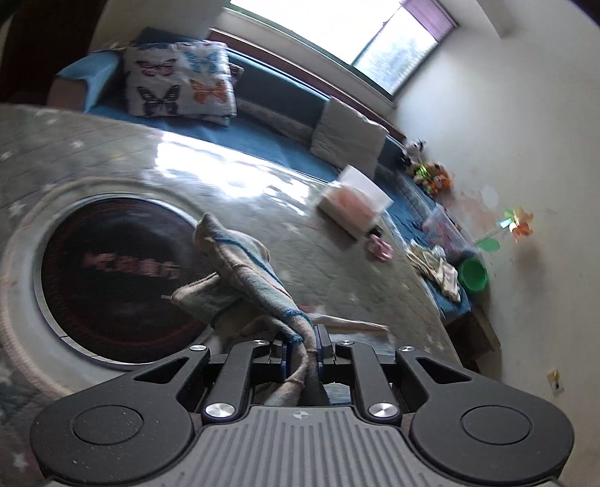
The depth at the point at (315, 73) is 2.2 m.
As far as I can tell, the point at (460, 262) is 1.7 m from the camera.
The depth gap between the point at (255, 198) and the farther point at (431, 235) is 1.4 m.
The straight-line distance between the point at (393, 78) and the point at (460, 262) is 2.2 m.
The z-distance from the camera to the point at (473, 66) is 1.8 m.
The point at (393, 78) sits 2.5 m from the camera.
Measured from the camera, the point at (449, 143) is 2.1 m away.
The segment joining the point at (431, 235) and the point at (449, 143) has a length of 1.0 m.
